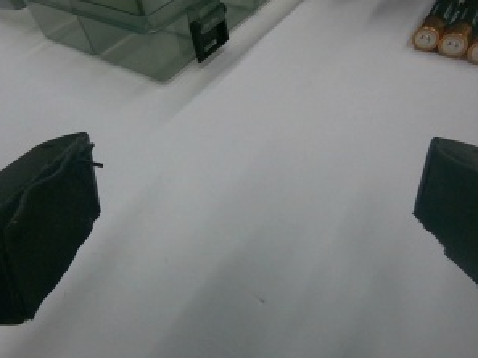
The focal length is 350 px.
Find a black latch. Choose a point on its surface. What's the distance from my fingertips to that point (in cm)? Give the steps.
Where the fingertips would meet: pixel (262, 170), depth ≈ 11.2 cm
Black latch: pixel (210, 31), depth ≈ 20.5 cm
Forward = object depth - fingertip depth = 20.5 - 11.2 = 9.3 cm
Right of the fingertips ≈ -2.3 cm
Down from the fingertips ≈ -8.0 cm
Distance = √(forward² + right² + down²) = √(9.3² + (-2.3)² + (-8.0)²) = 12.5 cm
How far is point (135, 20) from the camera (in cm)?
17.5
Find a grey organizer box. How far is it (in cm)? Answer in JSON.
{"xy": [147, 18], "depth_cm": 17.2}
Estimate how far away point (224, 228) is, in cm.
13.9
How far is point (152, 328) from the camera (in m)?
0.116
